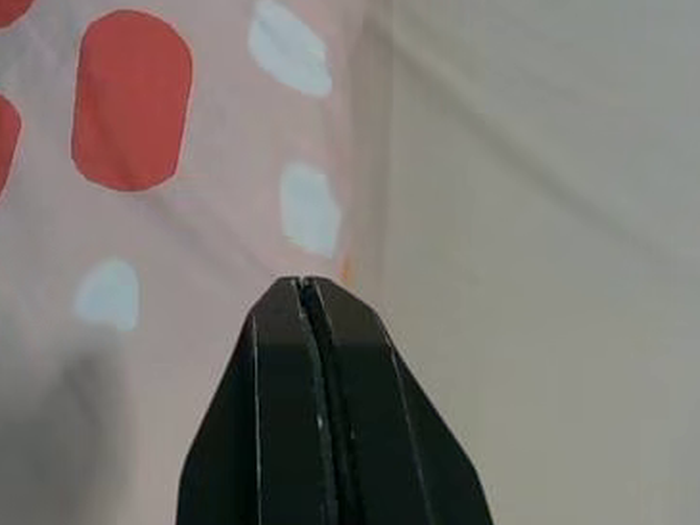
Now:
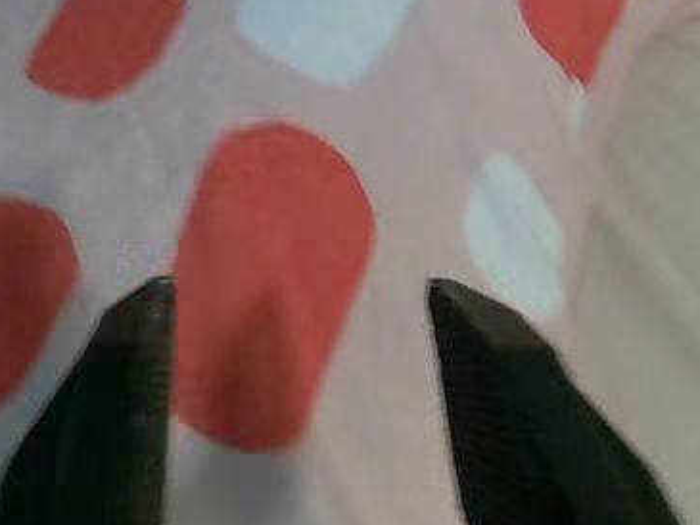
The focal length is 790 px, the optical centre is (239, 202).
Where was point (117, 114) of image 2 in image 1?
[20, 31]
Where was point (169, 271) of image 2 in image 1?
[74, 109]
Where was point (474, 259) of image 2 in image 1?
[261, 65]
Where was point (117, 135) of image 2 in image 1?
[24, 43]
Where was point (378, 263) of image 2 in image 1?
[200, 78]
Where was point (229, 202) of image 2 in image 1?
[100, 63]
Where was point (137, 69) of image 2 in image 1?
[26, 3]
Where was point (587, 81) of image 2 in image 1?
out of view
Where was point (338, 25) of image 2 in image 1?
out of view
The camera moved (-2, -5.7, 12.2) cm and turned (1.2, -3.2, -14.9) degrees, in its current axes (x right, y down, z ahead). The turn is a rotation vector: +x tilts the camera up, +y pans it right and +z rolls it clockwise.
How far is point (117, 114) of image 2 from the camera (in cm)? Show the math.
In image 1: (20, 31)
Lens distortion: small
With the camera's turn undone = (20, 31) rotated by (-1.2, 3.2, 14.9) degrees = (115, 6)
Shift in y = 6 − 114 = -108 px
Pixels from centre = 6 − 202 = -196 px
Depth = (focal length × move down − pixels from centre × move ahead) / shift = (790 × (-5.7) − (-196) × 12.2) / (-108) = (-4503 − (-2391.2)) / (-108) = -2111.8 / (-108) = 19.6 cm
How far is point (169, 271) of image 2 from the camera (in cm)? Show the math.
In image 1: (74, 109)
Lens distortion: small
With the camera's turn undone = (74, 109) rotated by (-1.2, 3.2, 14.9) degrees = (146, 93)
Shift in y = 93 − 271 = -178 px
Pixels from centre = 93 − 202 = -109 px
Depth = (focal length × move down − pixels from centre × move ahead) / shift = (790 × (-5.7) − (-109) × 12.2) / (-178) = (-4503 − (-1329.8)) / (-178) = -3173.2 / (-178) = 17.8 cm
